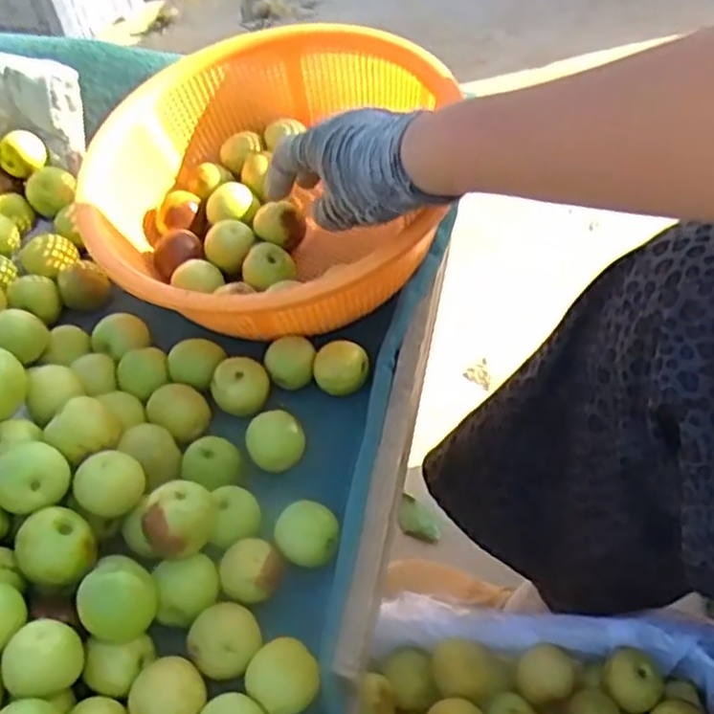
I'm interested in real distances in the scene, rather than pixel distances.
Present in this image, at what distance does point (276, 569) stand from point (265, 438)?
0.081 m

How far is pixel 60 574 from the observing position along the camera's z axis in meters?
0.372

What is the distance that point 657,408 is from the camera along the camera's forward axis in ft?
1.238

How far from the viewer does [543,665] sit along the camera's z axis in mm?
493

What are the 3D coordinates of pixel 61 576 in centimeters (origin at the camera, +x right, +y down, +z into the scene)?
(-14.7, 10.9, 37.2)

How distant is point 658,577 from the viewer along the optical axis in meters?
0.490

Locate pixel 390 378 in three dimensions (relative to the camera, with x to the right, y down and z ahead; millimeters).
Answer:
(21, 14, 472)

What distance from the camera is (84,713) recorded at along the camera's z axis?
0.350m

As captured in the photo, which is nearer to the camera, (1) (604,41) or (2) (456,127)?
(2) (456,127)

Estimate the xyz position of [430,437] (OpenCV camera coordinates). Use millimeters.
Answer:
(95, 105, 970)

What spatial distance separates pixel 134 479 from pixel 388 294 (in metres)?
0.204

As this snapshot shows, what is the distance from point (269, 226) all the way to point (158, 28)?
1.424 metres

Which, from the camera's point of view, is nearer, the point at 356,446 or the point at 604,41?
the point at 356,446

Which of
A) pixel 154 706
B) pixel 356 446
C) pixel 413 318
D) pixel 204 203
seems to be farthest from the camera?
pixel 204 203

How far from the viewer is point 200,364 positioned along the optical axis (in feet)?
1.594

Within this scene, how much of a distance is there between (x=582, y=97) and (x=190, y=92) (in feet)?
1.164

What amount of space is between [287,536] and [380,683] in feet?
0.501

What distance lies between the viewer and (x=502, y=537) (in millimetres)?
582

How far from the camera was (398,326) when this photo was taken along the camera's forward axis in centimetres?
48.8

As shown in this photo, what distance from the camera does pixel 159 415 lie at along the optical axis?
0.461 meters

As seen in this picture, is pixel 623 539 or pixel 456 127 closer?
pixel 456 127

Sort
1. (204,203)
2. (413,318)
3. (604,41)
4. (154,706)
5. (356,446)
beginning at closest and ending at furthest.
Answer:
(154,706) → (356,446) → (413,318) → (204,203) → (604,41)

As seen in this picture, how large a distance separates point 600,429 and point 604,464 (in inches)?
1.03
